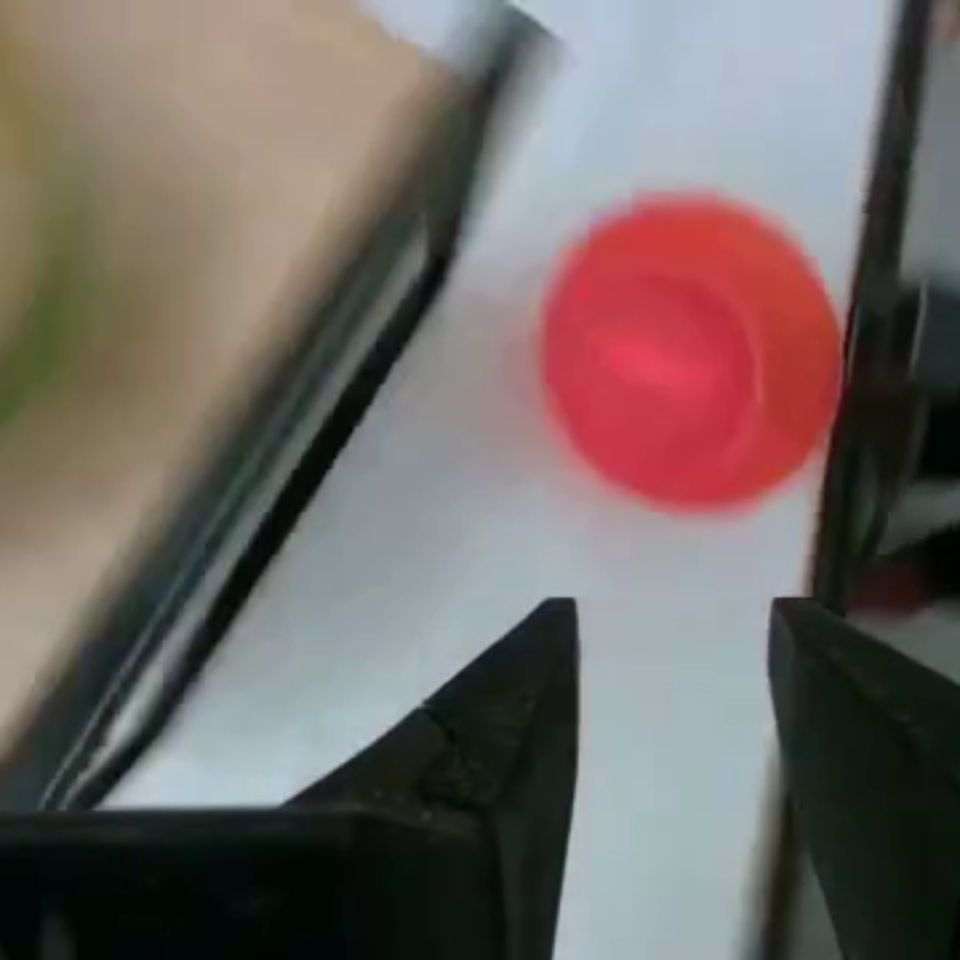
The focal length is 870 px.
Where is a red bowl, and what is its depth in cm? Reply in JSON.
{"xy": [689, 348], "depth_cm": 38.8}
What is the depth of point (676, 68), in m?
0.395
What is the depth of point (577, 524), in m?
0.372
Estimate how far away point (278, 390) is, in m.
0.215
